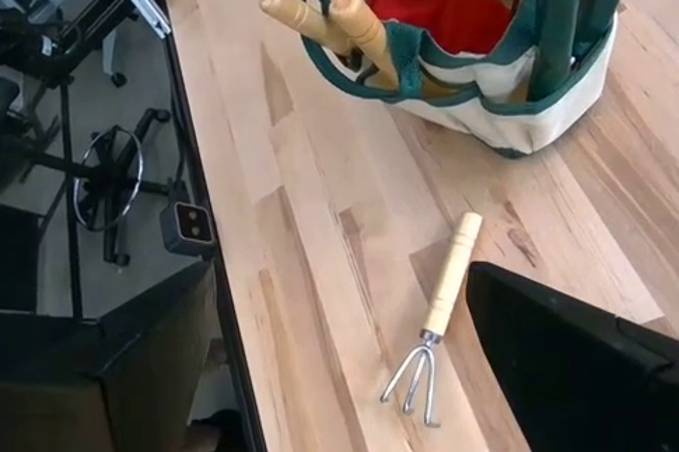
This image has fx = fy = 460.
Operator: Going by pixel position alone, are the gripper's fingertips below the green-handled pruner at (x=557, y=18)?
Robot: Yep.
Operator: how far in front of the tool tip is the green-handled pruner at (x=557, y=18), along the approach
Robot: About 4.5 inches along the axis.
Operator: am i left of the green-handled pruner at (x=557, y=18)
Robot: Yep.
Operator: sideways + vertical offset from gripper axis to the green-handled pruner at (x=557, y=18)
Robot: It's 3.8 inches to the right and 2.4 inches up.
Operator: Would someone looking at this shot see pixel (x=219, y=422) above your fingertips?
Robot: Nope.
